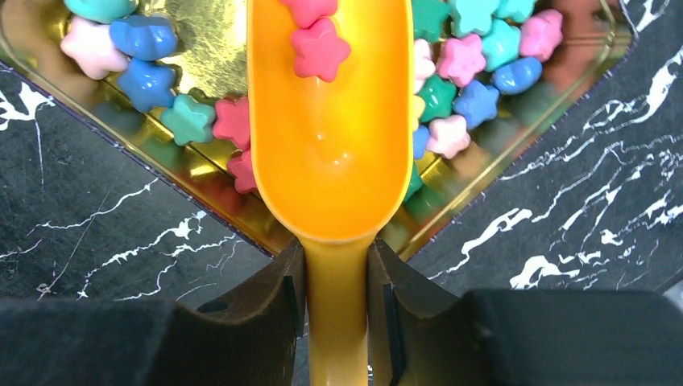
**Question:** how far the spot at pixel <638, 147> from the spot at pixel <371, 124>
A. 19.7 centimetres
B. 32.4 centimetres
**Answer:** A

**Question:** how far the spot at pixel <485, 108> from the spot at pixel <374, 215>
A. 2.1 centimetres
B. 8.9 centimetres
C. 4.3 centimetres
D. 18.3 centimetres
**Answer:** B

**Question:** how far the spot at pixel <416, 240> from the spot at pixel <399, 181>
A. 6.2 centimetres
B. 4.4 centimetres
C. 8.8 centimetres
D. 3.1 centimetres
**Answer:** B

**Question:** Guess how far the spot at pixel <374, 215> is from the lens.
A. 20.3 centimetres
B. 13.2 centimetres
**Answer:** B

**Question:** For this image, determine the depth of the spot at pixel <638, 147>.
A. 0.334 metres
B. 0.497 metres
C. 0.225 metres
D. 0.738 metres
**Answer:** C

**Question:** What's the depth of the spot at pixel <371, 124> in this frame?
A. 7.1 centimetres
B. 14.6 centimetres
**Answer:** B

